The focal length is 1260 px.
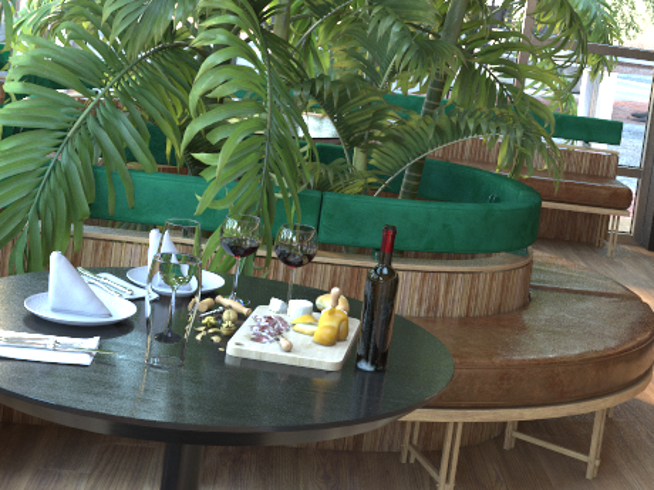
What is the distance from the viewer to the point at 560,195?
26.0ft

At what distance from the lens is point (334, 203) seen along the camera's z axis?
4.13m

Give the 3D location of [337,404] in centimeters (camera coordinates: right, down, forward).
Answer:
(2, 29, 244)

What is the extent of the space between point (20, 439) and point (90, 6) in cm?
140

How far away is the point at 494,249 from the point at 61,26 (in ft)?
5.31

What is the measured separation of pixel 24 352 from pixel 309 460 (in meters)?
1.83

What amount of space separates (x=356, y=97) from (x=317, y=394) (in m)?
2.21

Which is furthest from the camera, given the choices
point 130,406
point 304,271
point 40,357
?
point 304,271

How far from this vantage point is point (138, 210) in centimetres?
411

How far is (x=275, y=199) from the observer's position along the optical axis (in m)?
3.90

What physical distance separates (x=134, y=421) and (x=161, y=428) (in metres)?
0.05

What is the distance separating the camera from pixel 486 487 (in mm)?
4136

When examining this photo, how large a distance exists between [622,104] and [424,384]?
20.6 feet

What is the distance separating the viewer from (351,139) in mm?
4682

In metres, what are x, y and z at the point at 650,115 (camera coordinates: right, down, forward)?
(2.21, -0.87, 8.45)

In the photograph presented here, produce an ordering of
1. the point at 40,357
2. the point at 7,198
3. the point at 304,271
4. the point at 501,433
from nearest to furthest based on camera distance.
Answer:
the point at 40,357 → the point at 7,198 → the point at 304,271 → the point at 501,433

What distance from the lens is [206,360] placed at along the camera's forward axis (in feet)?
8.57

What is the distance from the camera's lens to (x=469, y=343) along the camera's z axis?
13.1 feet

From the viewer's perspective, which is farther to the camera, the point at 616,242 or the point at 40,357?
the point at 616,242

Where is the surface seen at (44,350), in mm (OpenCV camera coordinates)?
(-535, 194, 2542)

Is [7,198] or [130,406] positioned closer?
[130,406]

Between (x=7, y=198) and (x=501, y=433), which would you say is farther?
(x=501, y=433)

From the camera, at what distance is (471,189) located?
5.14 metres
